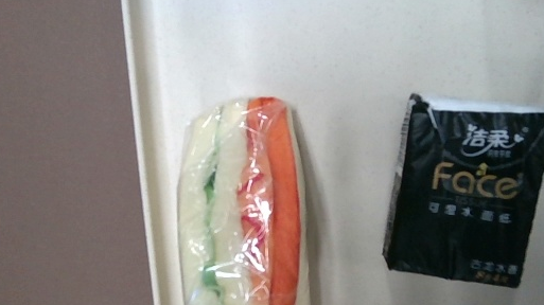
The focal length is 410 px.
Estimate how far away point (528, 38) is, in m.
0.171
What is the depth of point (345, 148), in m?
0.190
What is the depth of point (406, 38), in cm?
17.8
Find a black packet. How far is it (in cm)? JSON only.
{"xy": [472, 157], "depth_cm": 15.5}
